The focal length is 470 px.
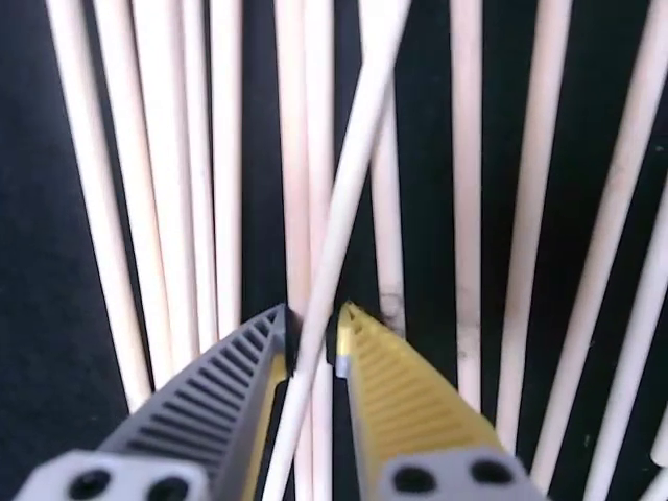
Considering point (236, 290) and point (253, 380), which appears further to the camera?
point (236, 290)

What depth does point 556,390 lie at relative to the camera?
0.508 ft

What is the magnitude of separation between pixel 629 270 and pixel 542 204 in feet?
0.112

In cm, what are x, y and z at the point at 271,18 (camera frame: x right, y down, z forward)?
(-1.1, -5.0, 10.5)

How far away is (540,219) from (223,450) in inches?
3.80

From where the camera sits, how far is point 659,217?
0.124m

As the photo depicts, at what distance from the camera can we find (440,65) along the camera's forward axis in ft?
0.357

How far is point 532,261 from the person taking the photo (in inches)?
5.20

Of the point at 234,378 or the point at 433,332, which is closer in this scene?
the point at 234,378

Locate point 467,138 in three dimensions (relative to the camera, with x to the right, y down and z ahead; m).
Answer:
(0.035, -0.026, 0.116)

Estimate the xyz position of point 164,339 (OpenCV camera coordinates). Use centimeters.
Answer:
(-5.0, 3.0, 14.9)

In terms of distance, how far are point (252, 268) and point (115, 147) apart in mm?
48

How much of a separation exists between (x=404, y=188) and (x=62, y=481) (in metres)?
0.094

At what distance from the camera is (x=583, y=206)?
124 mm

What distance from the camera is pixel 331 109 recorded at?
11.4 centimetres

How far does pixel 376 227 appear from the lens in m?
0.128

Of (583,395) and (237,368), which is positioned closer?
(237,368)

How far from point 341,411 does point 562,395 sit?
72mm

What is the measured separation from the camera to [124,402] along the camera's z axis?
162mm

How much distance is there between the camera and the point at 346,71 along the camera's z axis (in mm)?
112

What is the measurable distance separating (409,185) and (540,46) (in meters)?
0.042
